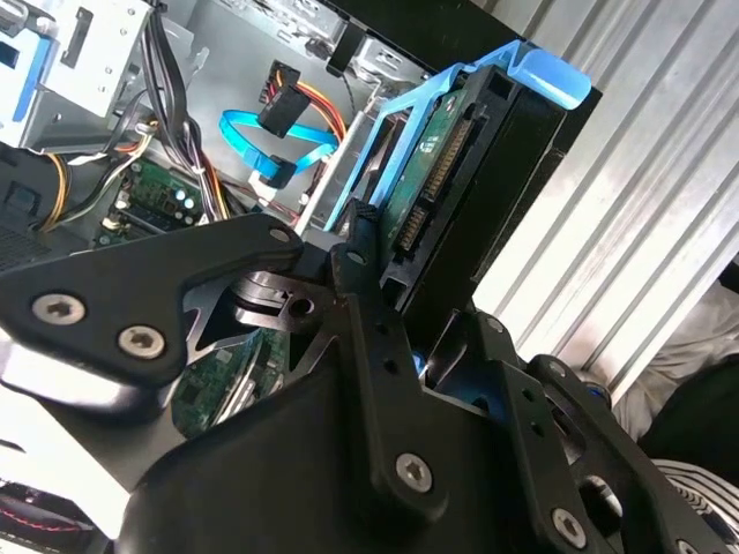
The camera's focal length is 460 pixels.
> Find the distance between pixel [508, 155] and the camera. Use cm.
11.2 centimetres
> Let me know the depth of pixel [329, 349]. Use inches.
3.7 inches
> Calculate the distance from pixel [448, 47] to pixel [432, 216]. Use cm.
14.0 centimetres
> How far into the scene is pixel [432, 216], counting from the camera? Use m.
0.121 metres
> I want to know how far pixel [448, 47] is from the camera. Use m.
0.221 metres
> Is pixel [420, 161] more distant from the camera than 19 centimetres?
no
